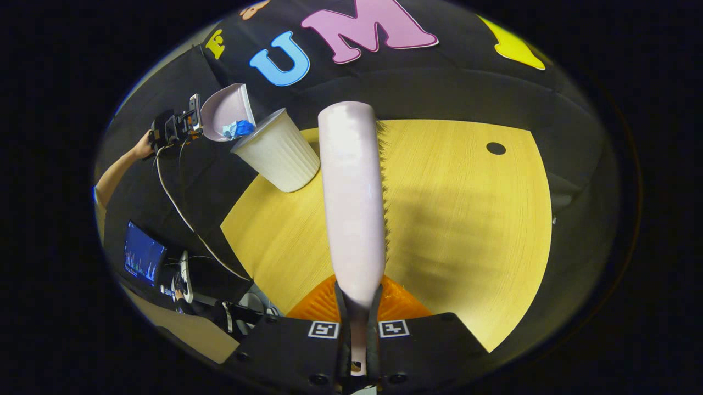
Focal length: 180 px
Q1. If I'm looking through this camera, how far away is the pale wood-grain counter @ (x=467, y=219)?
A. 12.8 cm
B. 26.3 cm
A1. B. 26.3 cm

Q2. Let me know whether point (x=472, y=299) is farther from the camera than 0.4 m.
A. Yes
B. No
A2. B. No

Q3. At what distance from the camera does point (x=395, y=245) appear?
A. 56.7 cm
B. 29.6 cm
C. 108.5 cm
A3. B. 29.6 cm

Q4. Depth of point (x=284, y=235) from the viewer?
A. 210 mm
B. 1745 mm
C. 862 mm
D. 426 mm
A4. D. 426 mm

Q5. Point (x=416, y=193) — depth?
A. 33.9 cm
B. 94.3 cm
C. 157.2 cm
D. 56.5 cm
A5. A. 33.9 cm

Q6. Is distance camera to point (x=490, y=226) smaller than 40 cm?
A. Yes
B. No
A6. A. Yes

